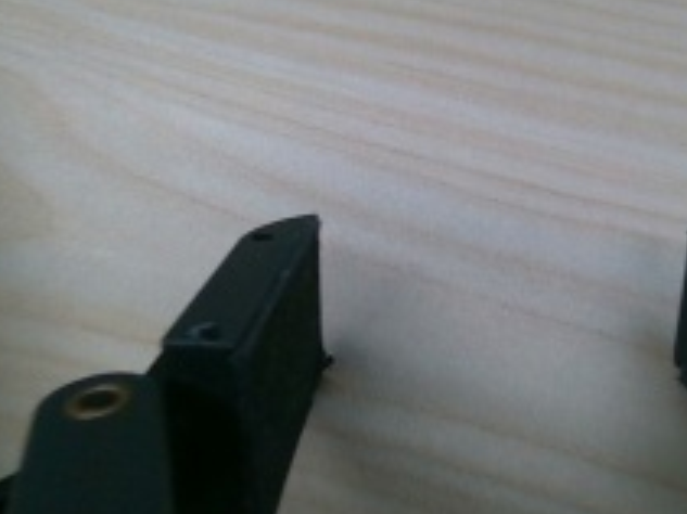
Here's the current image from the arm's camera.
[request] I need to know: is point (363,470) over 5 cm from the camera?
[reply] Yes
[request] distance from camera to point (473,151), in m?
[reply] 0.125 m
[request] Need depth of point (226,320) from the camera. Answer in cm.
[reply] 7.0 cm
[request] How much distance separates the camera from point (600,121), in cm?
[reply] 12.5 cm
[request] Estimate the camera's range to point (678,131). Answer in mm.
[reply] 121 mm
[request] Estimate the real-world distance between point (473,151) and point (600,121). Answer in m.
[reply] 0.024 m
